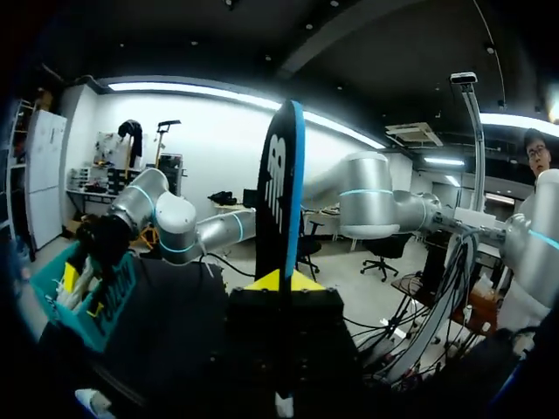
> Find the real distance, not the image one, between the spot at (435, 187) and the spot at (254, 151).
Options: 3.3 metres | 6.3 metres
6.3 metres
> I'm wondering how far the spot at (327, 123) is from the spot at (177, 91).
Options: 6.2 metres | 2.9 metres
2.9 metres
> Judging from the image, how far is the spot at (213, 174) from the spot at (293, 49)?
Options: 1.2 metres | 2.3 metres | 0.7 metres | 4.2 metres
2.3 metres
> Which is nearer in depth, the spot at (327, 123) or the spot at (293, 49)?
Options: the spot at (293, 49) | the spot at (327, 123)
the spot at (293, 49)
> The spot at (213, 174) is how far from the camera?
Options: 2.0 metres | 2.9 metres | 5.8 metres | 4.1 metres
2.9 metres
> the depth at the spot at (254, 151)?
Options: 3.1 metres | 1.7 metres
3.1 metres
